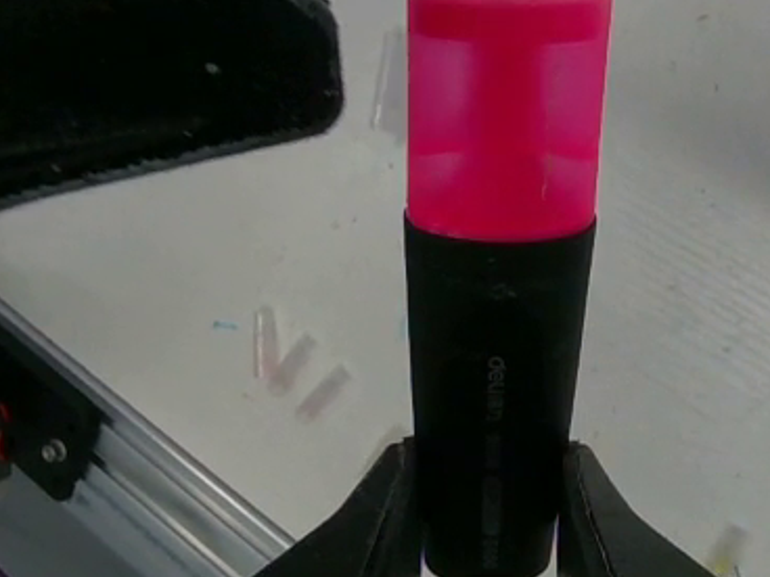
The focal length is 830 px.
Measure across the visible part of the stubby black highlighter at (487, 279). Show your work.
Actual size ~ 2.6 cm
Endpoints: (407, 276), (586, 284)
Size in the image = sqrt((586 - 407)**2 + (284 - 276)**2) = 179 px
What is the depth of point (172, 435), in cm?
44.1
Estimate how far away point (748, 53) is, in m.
0.277
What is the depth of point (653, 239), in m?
0.306
